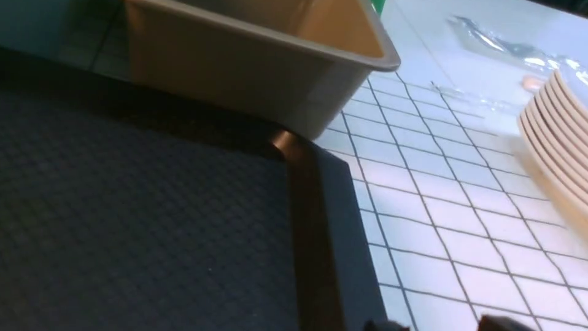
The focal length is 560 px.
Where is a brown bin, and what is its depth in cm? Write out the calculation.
Location: (250, 62)
Endpoints: (129, 61), (400, 61)
Apparent size = 400 − 129 = 271 px
Real size ≈ 19.0 cm
Distance = focal length × real size ÷ apparent size = 560 × 19.0 ÷ 271 = 39.3 cm
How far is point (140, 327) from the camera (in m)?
0.259
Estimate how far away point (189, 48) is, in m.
0.378
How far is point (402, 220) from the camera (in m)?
0.390
